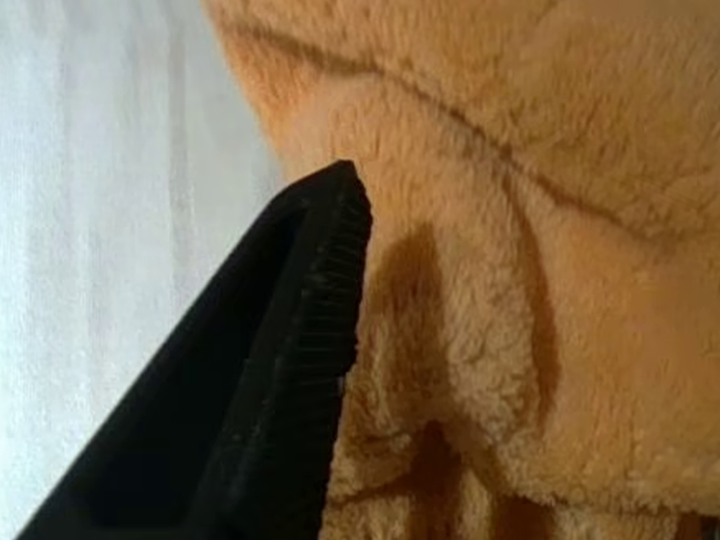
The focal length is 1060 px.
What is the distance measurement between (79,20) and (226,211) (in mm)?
60

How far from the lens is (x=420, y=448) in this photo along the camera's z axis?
5.87 inches

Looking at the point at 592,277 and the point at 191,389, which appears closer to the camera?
the point at 191,389

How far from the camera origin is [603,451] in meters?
0.14

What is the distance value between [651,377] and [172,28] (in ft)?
0.56

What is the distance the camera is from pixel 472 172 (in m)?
0.14

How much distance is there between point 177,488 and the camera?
89mm

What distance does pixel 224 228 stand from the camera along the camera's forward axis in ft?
0.84

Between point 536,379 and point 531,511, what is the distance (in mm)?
22

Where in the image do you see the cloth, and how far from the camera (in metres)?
(559, 175), 0.140 metres

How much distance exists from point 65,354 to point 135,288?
0.066 ft

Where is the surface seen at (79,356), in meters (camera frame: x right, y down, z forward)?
(-0.059, 0.019, 0.252)

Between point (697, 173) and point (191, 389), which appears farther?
point (697, 173)

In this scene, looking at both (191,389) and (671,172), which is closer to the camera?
(191,389)

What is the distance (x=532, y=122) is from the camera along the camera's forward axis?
13.9 cm

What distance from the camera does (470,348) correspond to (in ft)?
0.46

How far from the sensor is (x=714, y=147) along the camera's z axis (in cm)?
13.4

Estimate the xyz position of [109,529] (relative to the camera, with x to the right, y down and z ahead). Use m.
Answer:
(-0.018, 0.019, 0.086)
